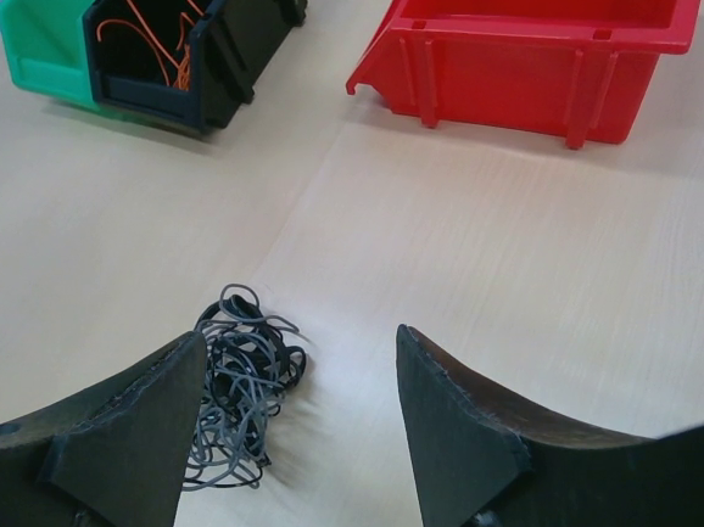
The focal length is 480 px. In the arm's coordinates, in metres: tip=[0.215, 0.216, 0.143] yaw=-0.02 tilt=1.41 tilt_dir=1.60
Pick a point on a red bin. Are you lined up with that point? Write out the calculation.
Red bin: at (534, 68)
Where the gripper would land, going straight down: (379, 428)
Error right in the image ≈ 0.108 m
Error up in the image ≈ 0.162 m
Image right, in the arm's axes = (cos(yaw), sin(yaw)) = (cos(-0.02), sin(-0.02)) = (1.000, -0.020)
Image up, in the arm's axes = (-sin(yaw), cos(yaw)) = (0.020, 1.000)
Move = error right × image right + error up × image up = 0.108 × (1.000, -0.020) + 0.162 × (0.020, 1.000) = (0.111, 0.160) m
Goal = tip + move = (0.215, 0.216) + (0.111, 0.160) = (0.326, 0.376) m
Distance to move = √(0.111² + 0.160²) = 0.195 m
Lined up (within 0.02 m)? 0.195 ≥ 0.02, so no
